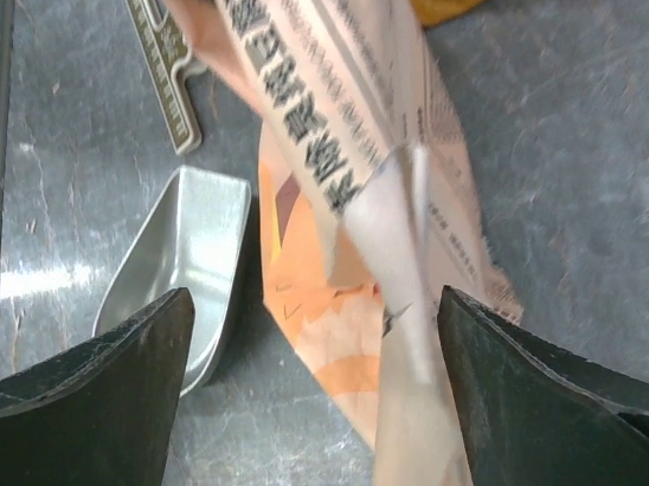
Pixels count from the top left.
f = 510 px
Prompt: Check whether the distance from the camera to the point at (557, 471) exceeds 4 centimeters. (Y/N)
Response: Y

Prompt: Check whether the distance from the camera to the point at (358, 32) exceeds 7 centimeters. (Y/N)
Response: Y

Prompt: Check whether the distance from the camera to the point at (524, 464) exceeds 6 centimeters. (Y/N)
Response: Y

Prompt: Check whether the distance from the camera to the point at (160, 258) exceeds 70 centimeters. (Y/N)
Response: N

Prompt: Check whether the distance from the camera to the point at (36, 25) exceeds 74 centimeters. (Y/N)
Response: N

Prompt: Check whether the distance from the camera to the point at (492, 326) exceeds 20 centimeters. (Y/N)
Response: N

